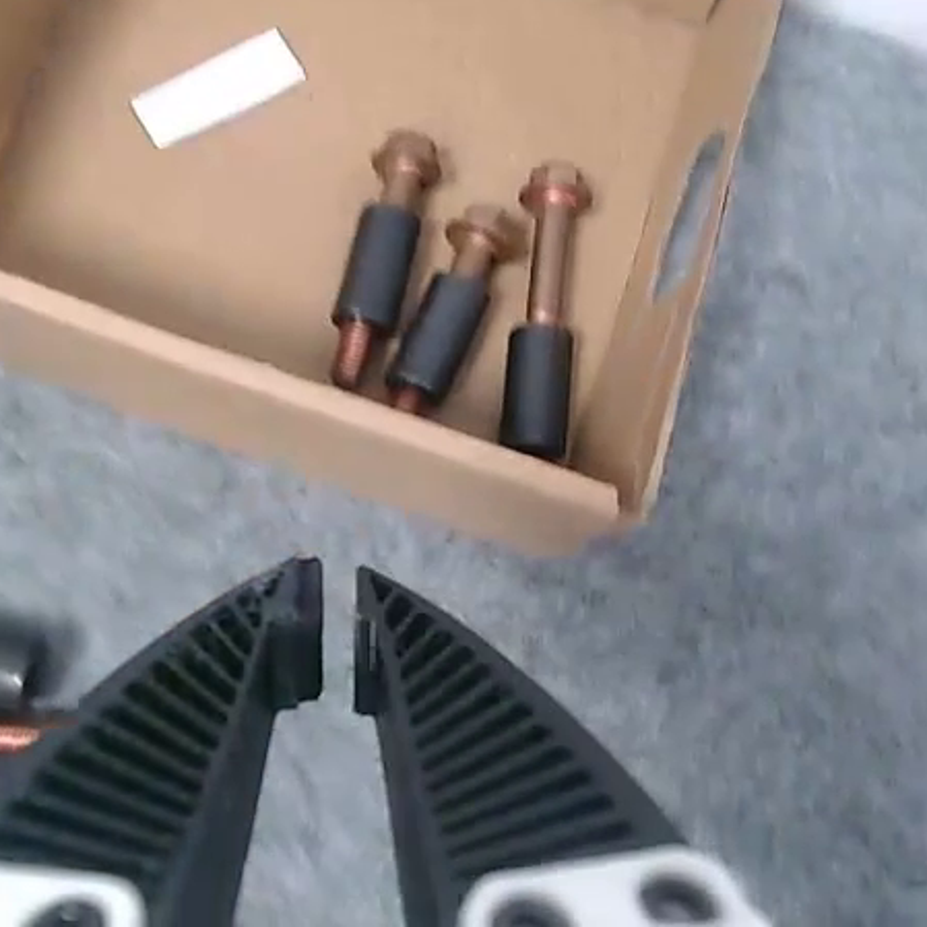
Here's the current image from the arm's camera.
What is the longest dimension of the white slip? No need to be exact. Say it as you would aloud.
five centimetres

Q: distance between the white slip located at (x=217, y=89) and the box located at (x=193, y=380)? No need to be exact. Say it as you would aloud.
twelve centimetres

